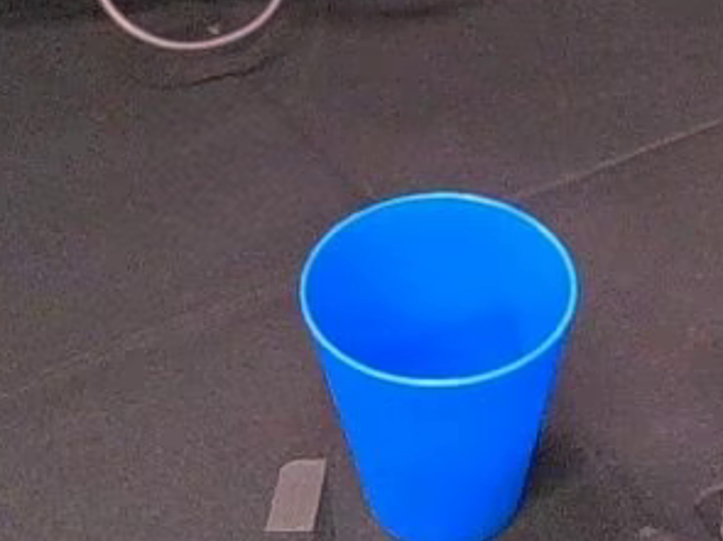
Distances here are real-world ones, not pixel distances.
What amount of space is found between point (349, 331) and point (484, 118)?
0.188m

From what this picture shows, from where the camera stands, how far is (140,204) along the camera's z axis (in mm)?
382

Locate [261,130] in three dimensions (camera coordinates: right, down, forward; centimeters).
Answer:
(-4.2, -5.9, 41.4)

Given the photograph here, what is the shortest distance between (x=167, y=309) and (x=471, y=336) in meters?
0.119

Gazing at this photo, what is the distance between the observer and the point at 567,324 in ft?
0.687

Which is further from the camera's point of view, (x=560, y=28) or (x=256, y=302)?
(x=560, y=28)

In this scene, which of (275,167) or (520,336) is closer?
(520,336)

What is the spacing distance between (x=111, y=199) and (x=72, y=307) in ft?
0.192

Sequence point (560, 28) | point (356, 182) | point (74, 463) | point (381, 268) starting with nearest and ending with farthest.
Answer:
point (381, 268), point (74, 463), point (356, 182), point (560, 28)

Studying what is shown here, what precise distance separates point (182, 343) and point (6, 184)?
0.122 meters

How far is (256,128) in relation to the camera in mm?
416

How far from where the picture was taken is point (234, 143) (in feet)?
1.337

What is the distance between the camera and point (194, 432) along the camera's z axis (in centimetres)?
30.0

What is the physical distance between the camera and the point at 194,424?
0.302 meters

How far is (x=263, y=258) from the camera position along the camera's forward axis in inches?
13.97

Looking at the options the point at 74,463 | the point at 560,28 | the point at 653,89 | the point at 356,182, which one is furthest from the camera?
the point at 560,28

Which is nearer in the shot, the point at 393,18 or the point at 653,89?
the point at 653,89

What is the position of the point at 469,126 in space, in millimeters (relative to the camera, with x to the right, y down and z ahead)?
(46, -62, 407)

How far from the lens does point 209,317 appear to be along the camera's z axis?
0.335m

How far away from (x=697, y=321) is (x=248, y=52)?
25.0cm

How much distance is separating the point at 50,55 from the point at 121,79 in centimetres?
4.5

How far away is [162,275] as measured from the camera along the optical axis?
0.352 m

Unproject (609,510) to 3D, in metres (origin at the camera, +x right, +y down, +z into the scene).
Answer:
(0.070, 0.068, 0.268)
